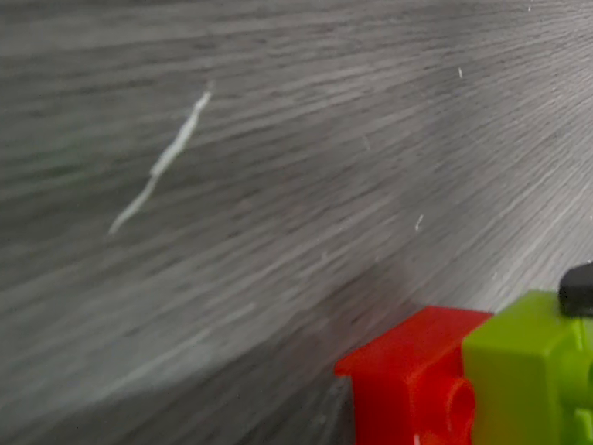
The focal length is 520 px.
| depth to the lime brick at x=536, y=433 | 0.089 meters |
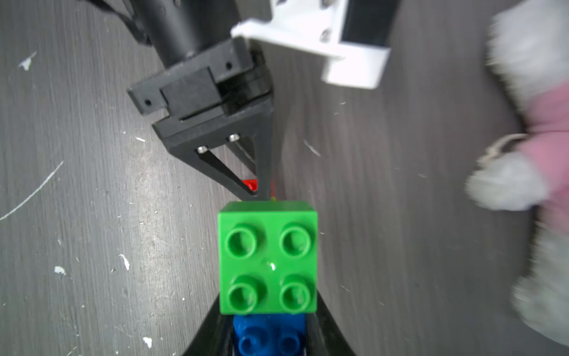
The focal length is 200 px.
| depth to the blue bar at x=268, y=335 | 0.079 meters |
